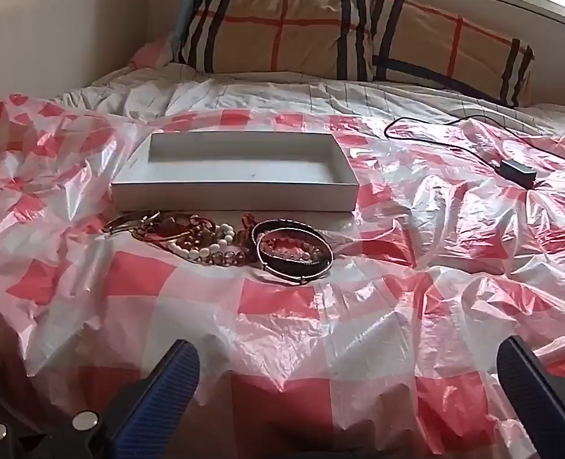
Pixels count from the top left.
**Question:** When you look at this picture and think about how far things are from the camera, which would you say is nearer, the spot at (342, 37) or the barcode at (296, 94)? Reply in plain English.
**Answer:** I can't see the barcode here.

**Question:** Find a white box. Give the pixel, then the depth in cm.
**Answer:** (233, 194), 40.5 cm

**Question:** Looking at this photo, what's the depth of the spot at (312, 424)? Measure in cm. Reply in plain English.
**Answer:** Measured from the camera, the spot at (312, 424) is 17.9 cm away.

